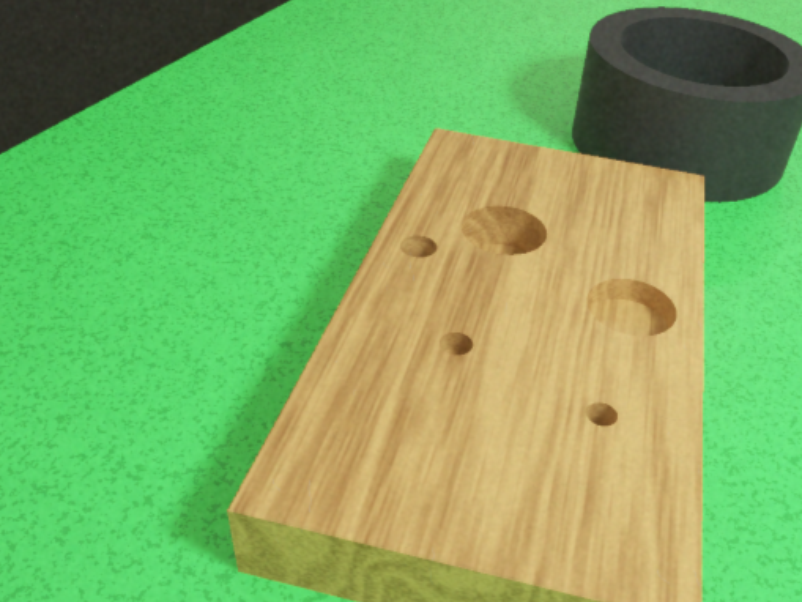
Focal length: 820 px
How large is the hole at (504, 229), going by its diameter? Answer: 3.0 cm
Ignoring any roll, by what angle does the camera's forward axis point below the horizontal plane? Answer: 39 degrees
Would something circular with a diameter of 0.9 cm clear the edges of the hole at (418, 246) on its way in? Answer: yes
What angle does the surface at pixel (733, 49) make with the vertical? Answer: 0 degrees
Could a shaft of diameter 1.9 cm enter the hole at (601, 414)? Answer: no
